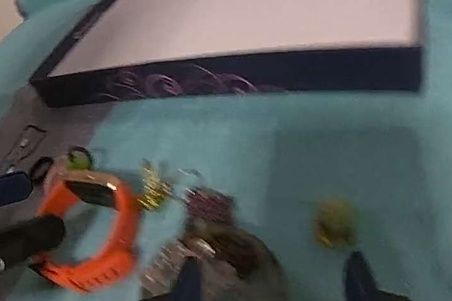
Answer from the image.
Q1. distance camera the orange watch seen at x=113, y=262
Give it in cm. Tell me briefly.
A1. The orange watch seen at x=113, y=262 sits about 16.2 cm away.

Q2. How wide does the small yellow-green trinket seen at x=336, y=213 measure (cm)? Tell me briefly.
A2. Maybe 1.6 cm.

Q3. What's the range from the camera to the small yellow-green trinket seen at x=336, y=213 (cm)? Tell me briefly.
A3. That's 15.4 cm.

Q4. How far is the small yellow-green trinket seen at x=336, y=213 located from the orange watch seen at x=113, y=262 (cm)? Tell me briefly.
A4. 10.0 cm or so.

